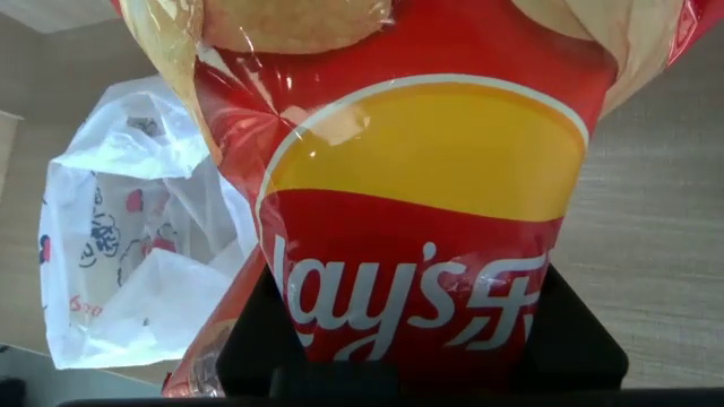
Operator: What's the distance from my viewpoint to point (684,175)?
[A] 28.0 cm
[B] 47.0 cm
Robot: A
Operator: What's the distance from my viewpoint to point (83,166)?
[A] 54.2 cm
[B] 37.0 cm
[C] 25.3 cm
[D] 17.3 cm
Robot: B
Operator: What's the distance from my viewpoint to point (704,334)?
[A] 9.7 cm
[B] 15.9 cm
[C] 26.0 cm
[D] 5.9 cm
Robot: C
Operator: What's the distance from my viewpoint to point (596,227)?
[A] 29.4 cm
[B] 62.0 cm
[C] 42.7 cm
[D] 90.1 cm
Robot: A
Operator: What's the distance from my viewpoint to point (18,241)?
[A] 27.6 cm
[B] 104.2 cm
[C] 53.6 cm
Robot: C
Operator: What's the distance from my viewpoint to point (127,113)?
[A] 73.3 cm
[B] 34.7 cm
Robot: B
